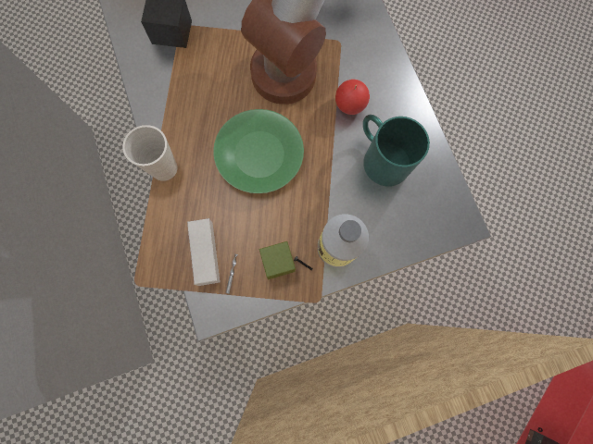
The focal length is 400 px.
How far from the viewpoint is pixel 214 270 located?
25.96 inches

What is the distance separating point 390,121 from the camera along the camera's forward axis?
664mm

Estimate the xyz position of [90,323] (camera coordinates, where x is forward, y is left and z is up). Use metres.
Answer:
(1.033, 0.527, -0.260)

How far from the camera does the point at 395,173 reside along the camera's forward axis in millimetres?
671

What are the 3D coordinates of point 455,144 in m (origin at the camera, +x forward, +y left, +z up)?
(1.601, -0.630, 0.307)

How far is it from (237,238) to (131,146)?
22.9 centimetres

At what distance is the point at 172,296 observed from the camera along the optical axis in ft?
4.721

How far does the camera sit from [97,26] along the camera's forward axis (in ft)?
5.478

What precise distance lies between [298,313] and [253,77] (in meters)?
0.919

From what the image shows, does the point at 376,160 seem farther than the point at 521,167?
No

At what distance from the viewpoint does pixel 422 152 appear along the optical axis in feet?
2.216

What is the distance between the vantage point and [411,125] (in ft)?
2.200

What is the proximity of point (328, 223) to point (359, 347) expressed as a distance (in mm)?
795

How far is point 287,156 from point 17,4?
66.22 inches

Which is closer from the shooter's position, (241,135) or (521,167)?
(241,135)

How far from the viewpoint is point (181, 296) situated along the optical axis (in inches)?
56.68

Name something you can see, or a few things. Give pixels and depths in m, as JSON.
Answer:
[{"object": "mug", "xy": [396, 147], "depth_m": 0.751}, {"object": "bottle", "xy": [342, 240], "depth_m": 0.577}, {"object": "cup", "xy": [149, 150], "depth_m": 0.699}, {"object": "cube", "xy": [277, 260], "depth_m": 0.653}]

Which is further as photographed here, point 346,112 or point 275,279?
point 346,112
